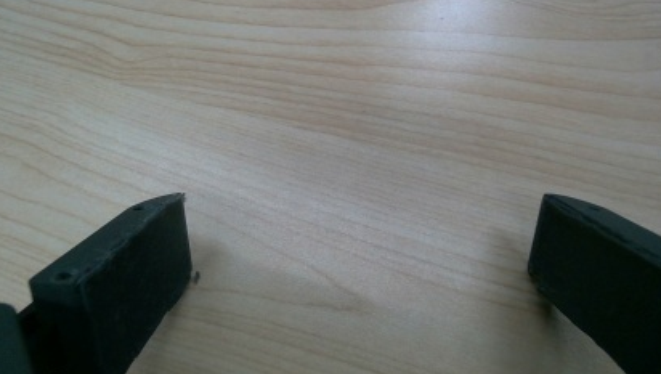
Q1. Estimate depth: the spot at pixel column 408, row 239. In centimeters, please.
A1. 10.2 centimetres

Q2. How far does the camera sit from the spot at pixel column 170, row 97? In centimeters, please.
A2. 12.5 centimetres

Q3. What's the range from the camera to the spot at pixel column 21, row 119? In centimeters, please.
A3. 12.2 centimetres

Q4. Can you tell how far the spot at pixel column 79, row 145 is from the camera? In centimeters, please.
A4. 11.7 centimetres

Q5. Which is closer to where the photo was taken from, the spot at pixel column 36, row 50 or the spot at pixel column 206, row 223?
A5. The spot at pixel column 206, row 223

Q6. So how far away from us is the spot at pixel column 246, row 138 in this picture? In centimeters, please.
A6. 11.7 centimetres

Q7. How far off is the spot at pixel column 170, row 97 from the spot at pixel column 246, row 138? In centimeters, please.
A7. 3.4 centimetres

Q8. Distance of the spot at pixel column 21, row 119 relative to the spot at pixel column 408, row 239? In centimeters, please.
A8. 13.9 centimetres

